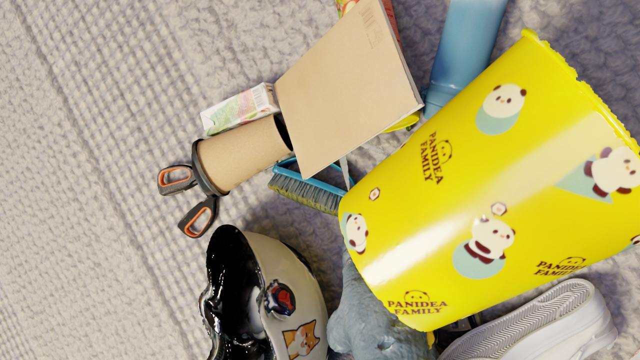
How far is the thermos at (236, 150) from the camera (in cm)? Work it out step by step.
Edges: (195, 177), (291, 143)
True span across the line of sight ≈ 14.9 cm
Apparent span = √((291 − 195)² + (177 − 143)²) = 102 px
Focal length ≈ 460 px
Distance = focal length × true span ÷ apparent span = 460 × 14.9 ÷ 102 = 67.2 cm
